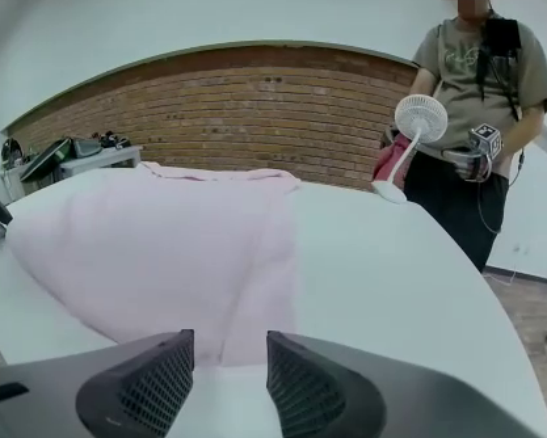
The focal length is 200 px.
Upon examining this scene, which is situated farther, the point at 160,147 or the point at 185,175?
the point at 160,147

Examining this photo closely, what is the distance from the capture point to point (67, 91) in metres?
1.151

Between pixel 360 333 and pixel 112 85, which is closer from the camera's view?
pixel 360 333

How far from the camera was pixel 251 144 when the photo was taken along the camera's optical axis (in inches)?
56.27

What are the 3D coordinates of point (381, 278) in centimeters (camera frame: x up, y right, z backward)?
(-6.9, 13.3, -23.1)

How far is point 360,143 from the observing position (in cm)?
135.5

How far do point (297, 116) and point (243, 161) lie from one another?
0.507 metres

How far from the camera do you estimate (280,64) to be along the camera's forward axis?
1.176m

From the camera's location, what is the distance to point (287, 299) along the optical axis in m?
0.190

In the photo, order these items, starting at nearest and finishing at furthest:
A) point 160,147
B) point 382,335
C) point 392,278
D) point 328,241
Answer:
point 382,335 → point 392,278 → point 328,241 → point 160,147

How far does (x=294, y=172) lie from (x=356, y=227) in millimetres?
1202

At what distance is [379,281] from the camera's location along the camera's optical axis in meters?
0.227

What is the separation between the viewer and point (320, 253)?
0.265 metres

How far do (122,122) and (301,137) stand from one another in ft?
5.069

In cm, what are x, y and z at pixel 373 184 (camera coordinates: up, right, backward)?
(10.1, 28.7, -56.4)

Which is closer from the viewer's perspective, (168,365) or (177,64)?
(168,365)

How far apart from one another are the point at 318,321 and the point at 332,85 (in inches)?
57.68

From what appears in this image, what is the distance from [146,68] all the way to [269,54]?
972 millimetres

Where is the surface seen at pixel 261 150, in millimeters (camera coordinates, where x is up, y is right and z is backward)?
(508, -75, -1441)

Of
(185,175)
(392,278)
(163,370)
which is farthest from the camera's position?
(185,175)

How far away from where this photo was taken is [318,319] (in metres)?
0.173

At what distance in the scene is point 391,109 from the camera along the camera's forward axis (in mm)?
1231

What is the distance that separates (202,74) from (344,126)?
1.054m
